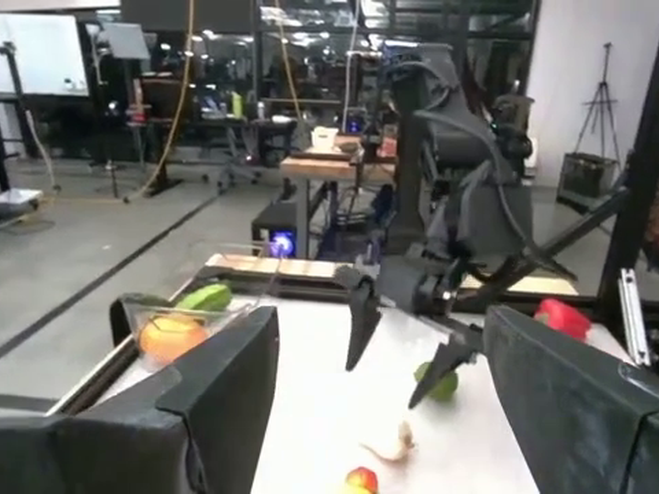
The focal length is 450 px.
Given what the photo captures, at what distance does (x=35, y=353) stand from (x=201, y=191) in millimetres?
2809

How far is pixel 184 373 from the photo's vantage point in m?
0.07

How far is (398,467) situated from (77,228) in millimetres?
3750

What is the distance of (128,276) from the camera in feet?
9.26

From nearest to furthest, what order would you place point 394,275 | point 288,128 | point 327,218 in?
1. point 394,275
2. point 327,218
3. point 288,128

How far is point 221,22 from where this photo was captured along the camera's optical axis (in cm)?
429.5

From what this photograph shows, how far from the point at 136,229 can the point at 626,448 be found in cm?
385.7

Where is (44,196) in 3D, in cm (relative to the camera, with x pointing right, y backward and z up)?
(-267.0, -420.7, 47.1)

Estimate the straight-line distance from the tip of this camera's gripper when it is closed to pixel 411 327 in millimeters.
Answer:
646

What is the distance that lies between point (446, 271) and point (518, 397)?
32.6 centimetres

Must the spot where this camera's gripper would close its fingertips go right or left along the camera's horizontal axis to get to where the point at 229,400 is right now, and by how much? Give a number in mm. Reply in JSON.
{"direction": "left", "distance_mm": 29}

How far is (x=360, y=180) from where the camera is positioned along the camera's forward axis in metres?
1.94

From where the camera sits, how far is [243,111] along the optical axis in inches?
162.00

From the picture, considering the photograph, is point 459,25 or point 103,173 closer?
point 459,25

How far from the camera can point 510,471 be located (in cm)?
46.3

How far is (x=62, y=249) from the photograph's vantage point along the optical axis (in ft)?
10.45

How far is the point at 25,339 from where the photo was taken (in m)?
2.15

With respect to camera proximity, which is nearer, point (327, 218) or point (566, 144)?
point (327, 218)

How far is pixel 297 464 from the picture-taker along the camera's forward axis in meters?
0.47

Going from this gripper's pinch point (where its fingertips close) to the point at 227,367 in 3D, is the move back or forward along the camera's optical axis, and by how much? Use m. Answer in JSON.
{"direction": "back", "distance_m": 0.036}

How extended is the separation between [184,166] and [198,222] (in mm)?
1668

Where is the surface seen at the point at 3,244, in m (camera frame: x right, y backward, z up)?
(-2.332, -3.208, 0.015)

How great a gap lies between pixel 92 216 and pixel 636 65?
5.45 m

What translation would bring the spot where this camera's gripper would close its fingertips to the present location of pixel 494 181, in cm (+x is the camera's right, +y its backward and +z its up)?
(12.7, -26.3, 7.5)

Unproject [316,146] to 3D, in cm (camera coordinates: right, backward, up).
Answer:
(-6.6, -231.0, 52.3)

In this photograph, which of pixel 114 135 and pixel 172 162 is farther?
pixel 172 162

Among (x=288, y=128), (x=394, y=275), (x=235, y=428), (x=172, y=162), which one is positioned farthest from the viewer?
(x=172, y=162)
